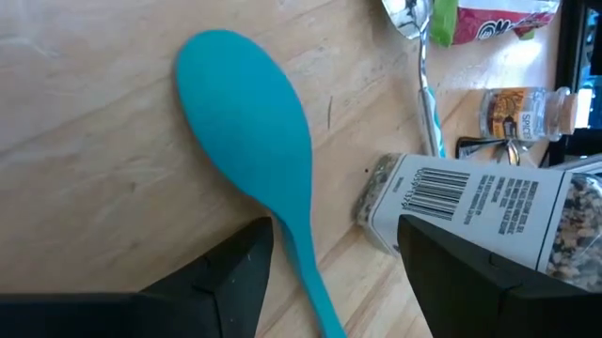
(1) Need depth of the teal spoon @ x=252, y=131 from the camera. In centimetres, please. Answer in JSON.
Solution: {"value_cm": 8.8}
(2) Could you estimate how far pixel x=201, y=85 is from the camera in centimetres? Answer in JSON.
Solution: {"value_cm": 8.1}
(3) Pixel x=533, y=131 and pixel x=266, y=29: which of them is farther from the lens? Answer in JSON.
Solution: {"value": "pixel x=533, y=131"}
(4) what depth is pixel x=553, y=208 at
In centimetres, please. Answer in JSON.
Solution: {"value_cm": 9.8}
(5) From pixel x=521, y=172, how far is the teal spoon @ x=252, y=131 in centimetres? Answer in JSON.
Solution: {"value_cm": 9.9}
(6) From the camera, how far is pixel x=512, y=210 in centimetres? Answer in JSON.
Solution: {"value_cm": 10.5}
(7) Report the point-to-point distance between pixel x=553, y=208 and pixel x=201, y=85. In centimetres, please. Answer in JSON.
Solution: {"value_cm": 11.5}
